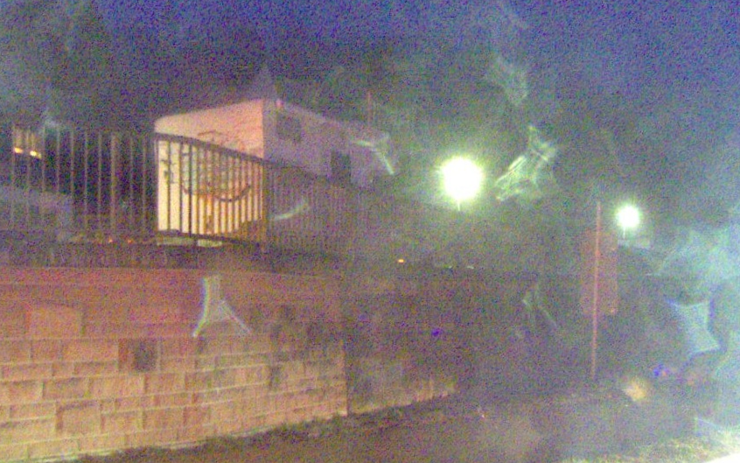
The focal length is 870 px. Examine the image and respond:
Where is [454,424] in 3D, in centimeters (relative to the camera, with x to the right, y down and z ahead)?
(91, 204, 960)

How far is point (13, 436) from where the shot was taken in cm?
647

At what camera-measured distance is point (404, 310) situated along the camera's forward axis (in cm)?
1245

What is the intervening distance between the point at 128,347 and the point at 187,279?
0.86 metres

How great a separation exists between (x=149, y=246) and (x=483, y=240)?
402 inches

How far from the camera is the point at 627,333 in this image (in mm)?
28142

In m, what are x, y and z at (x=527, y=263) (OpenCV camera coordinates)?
(3.40, 0.71, 19.50)

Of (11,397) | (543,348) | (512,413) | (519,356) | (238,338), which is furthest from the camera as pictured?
(543,348)

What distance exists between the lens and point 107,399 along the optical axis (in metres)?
7.11

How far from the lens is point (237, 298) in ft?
28.0

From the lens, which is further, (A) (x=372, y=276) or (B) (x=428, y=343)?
(B) (x=428, y=343)

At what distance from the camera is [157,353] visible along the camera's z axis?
7.47 metres

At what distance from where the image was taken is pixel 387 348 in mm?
11707

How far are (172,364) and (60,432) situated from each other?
1190mm

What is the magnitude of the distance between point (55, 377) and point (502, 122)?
63.1 metres

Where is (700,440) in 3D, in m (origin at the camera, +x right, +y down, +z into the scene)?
(3.14, 1.94, 8.63)

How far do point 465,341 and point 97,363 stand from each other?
8.44 m

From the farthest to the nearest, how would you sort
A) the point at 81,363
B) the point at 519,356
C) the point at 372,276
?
the point at 519,356 > the point at 372,276 > the point at 81,363

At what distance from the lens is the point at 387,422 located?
9.53 m

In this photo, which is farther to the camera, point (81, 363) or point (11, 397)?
point (81, 363)

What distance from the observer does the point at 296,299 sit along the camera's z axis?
963cm

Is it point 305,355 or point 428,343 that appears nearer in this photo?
point 305,355

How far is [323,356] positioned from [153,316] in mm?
3006
